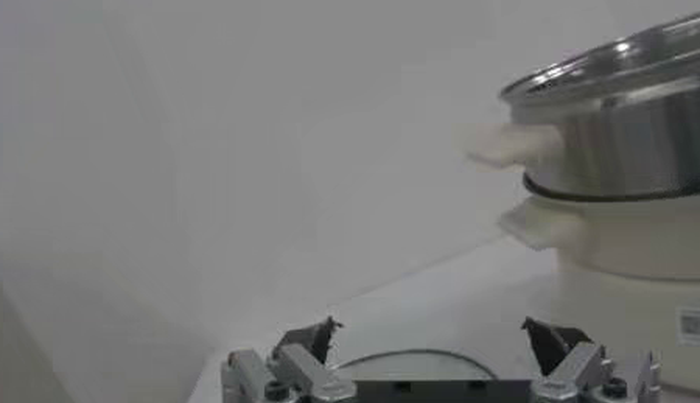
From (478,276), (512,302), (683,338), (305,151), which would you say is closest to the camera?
(683,338)

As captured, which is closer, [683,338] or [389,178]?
[683,338]

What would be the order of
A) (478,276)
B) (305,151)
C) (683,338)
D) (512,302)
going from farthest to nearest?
(305,151), (478,276), (512,302), (683,338)

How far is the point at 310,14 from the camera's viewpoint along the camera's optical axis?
0.673m

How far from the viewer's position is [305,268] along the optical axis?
0.733 m

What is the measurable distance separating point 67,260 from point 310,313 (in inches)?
13.09

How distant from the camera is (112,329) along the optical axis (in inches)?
29.33

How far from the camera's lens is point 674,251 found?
27.4cm

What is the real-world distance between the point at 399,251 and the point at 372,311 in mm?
109

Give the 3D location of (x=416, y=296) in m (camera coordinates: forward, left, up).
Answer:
(0.652, -0.086, -0.122)

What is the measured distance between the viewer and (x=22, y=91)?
0.684 m

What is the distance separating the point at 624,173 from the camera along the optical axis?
277mm

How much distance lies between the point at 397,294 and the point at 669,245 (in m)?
0.436

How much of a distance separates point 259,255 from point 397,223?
0.198m

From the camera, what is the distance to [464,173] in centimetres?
71.4

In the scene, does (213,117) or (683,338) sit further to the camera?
(213,117)

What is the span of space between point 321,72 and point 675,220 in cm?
50.5

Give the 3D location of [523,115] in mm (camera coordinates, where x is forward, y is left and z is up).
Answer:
(338, -117, 58)

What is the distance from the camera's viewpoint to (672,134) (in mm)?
250

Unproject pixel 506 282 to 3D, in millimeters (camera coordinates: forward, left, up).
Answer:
(591, -186, -96)

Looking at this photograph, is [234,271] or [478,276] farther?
[234,271]

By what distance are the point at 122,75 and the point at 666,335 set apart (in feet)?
2.172

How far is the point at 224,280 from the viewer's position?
73.4 cm
